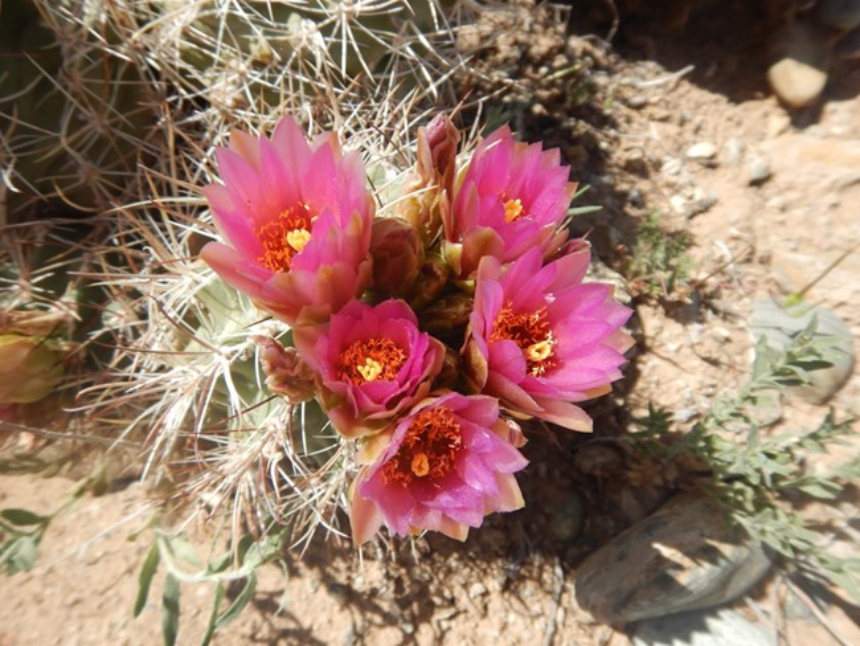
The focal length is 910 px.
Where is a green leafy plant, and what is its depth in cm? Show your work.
Position in the image: (764, 460)
Opposite edges: (727, 396), (856, 597)
Apparent span = sqrt((856 - 727)^2 + (597 - 396)^2) = 239 px
Physical span: about 7.9 cm
Distance from the camera = focal length * physical span / apparent span = 910 * 7.9 / 239 = 30.1 cm
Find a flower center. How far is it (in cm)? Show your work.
Position in the image: (426, 448)
Opposite edges: (389, 483), (453, 413)
Apparent span = sqrt((453 - 389)^2 + (483 - 413)^2) = 95 px
Physical span: about 2.0 cm
Distance from the camera = focal length * physical span / apparent span = 910 * 2.0 / 95 = 19.2 cm
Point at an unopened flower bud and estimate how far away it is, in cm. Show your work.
Position in the image: (431, 178)
Opposite edges: (425, 241), (443, 114)
Apparent span = sqrt((443 - 425)^2 + (241 - 114)^2) = 128 px
Physical span: about 3.0 cm
Distance from the camera = focal length * physical span / apparent span = 910 * 3.0 / 128 = 21.3 cm
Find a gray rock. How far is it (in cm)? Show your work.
Position in the image: (670, 564)
Opposite edges: (577, 591), (752, 540)
Apparent span = sqrt((752 - 577)^2 + (591 - 540)^2) = 182 px
Physical span: about 6.0 cm
Distance from the camera = focal length * physical span / apparent span = 910 * 6.0 / 182 = 30.0 cm
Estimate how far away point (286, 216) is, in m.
0.205
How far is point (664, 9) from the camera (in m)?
0.416
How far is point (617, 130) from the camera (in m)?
0.391
